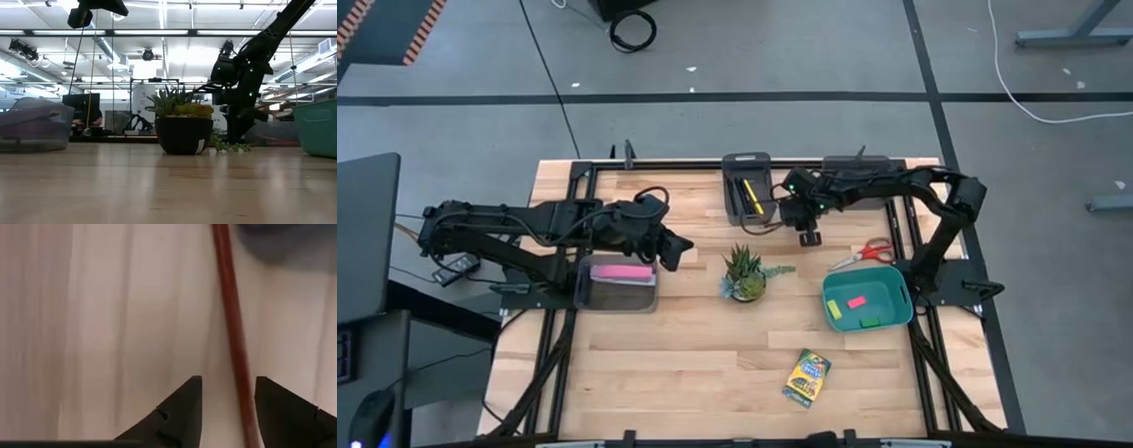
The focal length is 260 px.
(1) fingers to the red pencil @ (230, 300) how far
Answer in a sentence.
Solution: It measures 1.5 inches.
